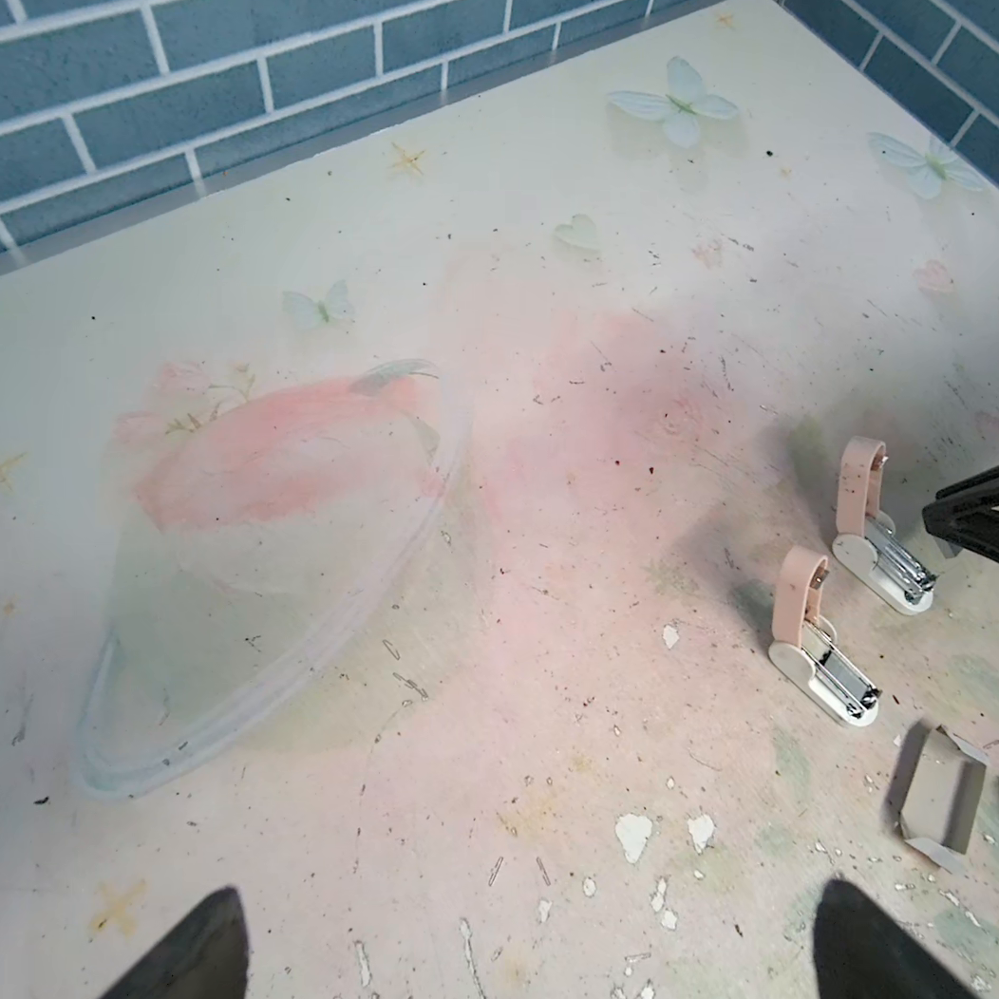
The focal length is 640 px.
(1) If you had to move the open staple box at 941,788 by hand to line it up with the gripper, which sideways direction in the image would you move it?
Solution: left
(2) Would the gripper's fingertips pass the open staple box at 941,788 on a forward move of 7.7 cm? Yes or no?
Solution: No
